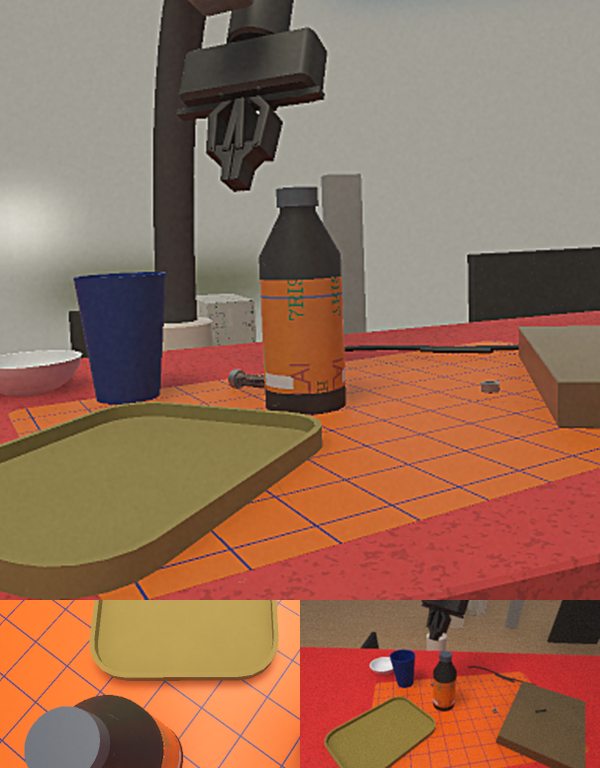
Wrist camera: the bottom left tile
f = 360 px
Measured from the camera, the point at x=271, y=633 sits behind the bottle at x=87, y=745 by 151 mm.
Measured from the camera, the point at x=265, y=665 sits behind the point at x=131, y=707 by 93 mm.
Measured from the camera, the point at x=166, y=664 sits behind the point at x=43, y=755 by 161 mm.
